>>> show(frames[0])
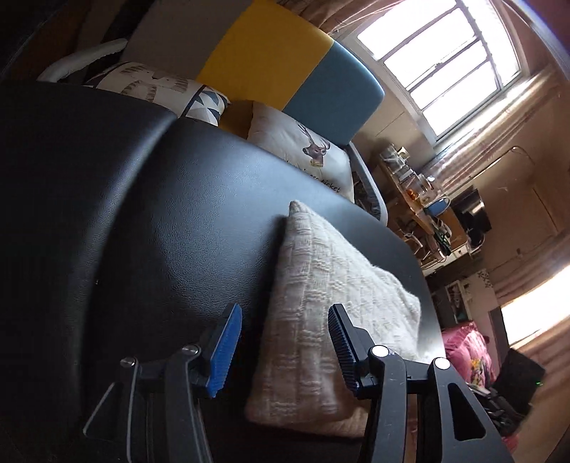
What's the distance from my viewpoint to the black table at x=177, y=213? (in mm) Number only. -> 228
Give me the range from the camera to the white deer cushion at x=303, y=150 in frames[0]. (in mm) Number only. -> 728
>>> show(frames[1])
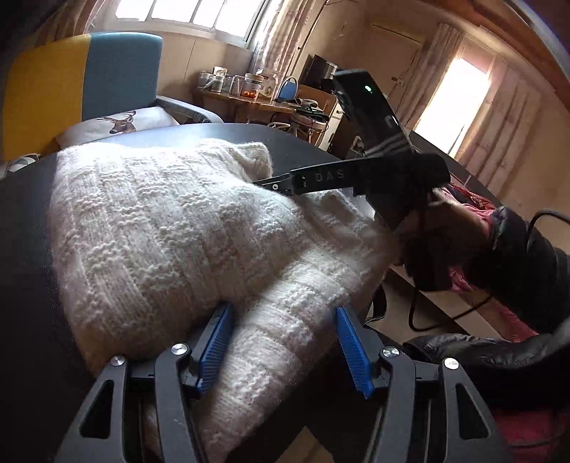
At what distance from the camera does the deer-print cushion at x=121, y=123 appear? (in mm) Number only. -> 517
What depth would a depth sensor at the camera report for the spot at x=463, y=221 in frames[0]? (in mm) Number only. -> 1884
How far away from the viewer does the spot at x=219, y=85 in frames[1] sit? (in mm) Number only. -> 1003
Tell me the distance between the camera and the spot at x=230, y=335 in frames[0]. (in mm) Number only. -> 98
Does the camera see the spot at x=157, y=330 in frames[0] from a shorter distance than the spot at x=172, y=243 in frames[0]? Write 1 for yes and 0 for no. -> 1
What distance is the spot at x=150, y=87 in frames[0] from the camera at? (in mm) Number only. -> 407
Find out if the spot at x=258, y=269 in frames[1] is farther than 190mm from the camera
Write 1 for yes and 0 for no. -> 0
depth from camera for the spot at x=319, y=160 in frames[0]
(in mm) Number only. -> 769
